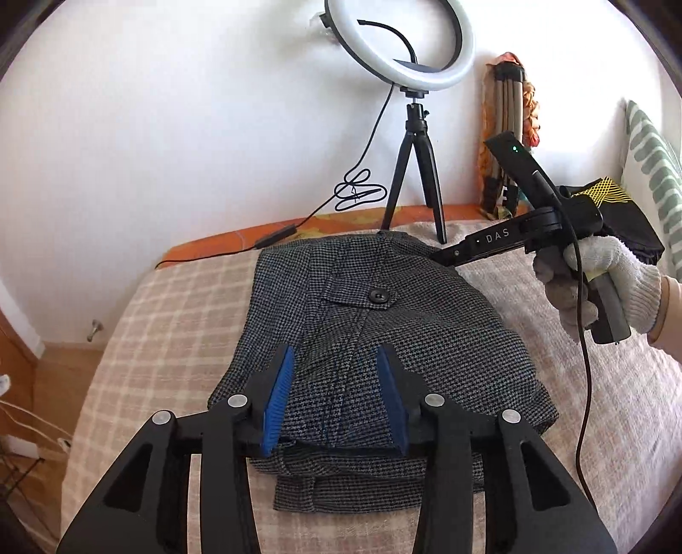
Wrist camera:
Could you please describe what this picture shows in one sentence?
A robot gripper faces a dark checked garment lying on a plaid-covered surface, while a gloved hand holds a black handheld device beside it and a ring light stands behind.
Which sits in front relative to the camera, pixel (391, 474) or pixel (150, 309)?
Pixel (391, 474)
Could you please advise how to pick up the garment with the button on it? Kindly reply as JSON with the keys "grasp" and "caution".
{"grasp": "Pinch a thick fold of the fabric away from the button and lift slowly", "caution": "Avoid pulling on the button or snagging the nearby cable"}
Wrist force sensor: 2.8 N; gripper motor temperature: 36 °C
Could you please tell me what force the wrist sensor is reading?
The wrist force sensor reads 2.8 N.
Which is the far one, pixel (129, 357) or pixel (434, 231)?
Pixel (434, 231)
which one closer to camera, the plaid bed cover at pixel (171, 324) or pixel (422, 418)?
Pixel (422, 418)
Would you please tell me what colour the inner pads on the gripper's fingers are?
The inner pads are blue.
